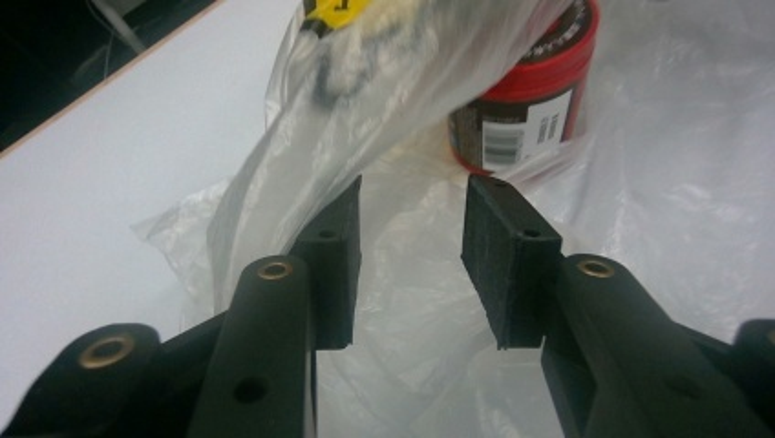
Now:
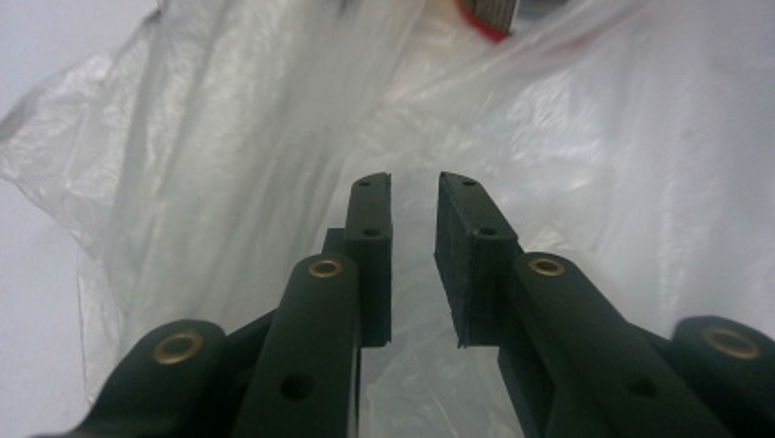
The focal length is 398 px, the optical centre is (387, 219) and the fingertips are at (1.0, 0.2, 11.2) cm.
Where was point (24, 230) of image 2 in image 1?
[148, 290]
